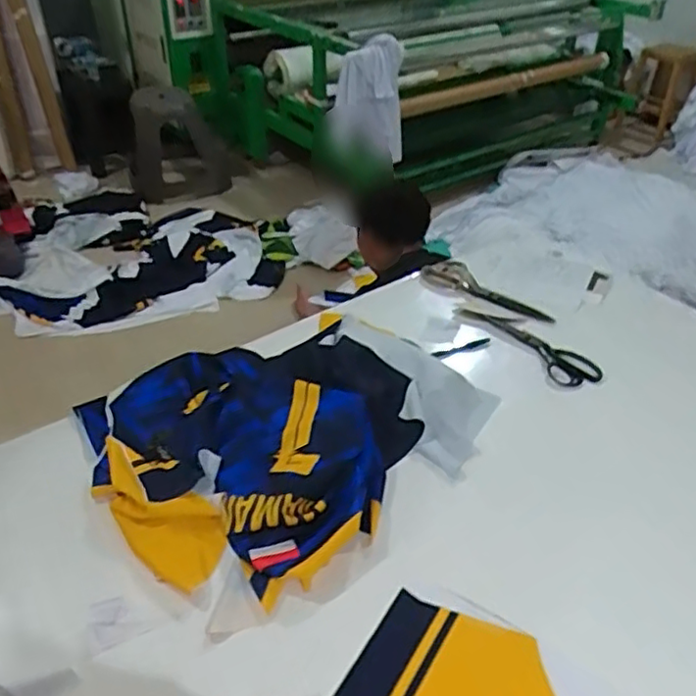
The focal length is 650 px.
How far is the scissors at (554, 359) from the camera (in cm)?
102.0
